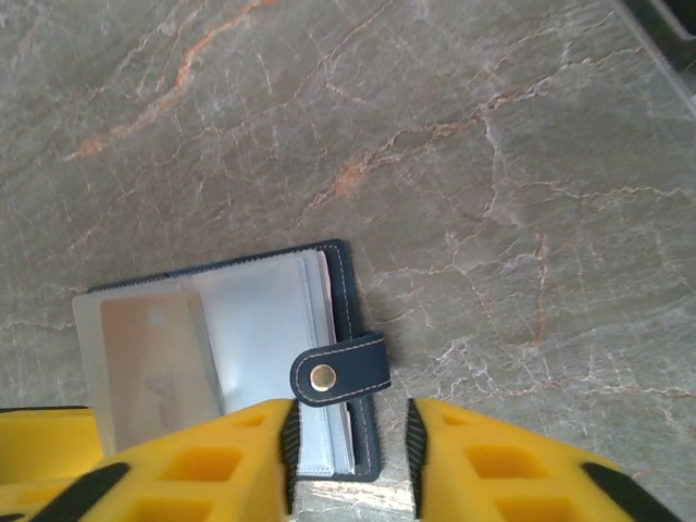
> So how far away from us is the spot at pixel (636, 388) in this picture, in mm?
approx. 148 millimeters
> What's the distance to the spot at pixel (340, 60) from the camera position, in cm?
approx. 19.1 centimeters
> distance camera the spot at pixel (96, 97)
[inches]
approx. 9.7 inches
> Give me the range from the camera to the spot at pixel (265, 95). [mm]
approx. 205 millimeters
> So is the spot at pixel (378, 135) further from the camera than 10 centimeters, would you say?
yes
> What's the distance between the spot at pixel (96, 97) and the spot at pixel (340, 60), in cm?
approx. 15.5 centimeters
